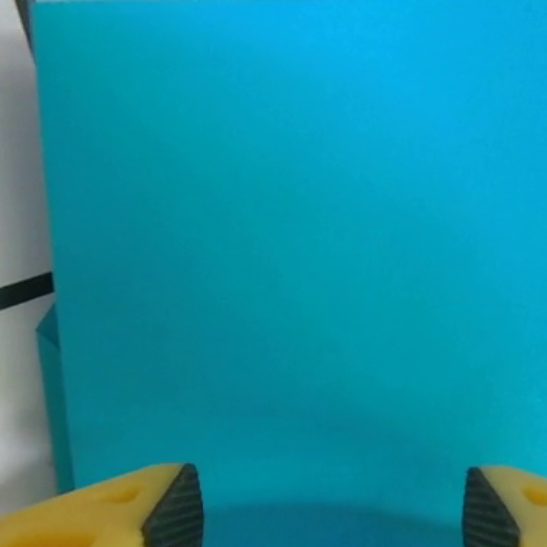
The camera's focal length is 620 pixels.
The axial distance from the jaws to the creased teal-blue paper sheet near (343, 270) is 18 mm.
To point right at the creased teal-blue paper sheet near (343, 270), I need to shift 1 mm to the right and 29 mm up.
